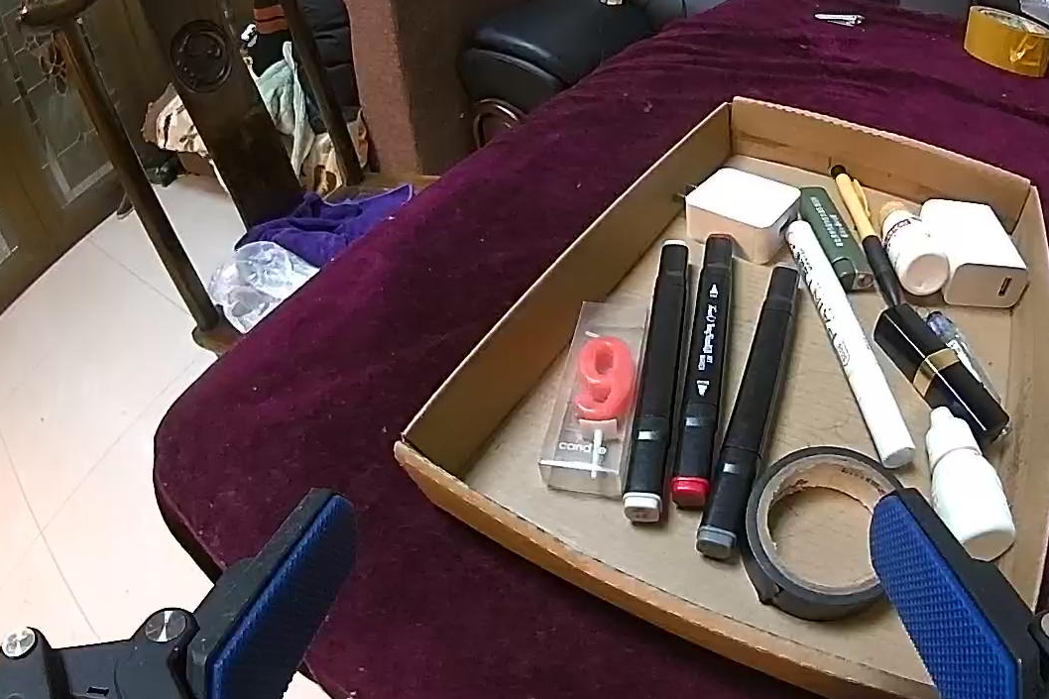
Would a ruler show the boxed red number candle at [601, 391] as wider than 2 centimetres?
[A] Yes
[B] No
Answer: A
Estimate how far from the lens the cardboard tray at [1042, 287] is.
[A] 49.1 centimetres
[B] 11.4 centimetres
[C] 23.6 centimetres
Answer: C
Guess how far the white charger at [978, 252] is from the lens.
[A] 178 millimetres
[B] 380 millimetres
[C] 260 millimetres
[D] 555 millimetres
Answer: C
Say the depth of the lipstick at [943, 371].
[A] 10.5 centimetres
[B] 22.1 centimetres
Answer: B
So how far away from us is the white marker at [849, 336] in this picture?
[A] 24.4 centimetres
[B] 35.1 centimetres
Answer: A
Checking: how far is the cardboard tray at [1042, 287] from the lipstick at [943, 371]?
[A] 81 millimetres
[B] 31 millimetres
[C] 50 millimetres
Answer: A
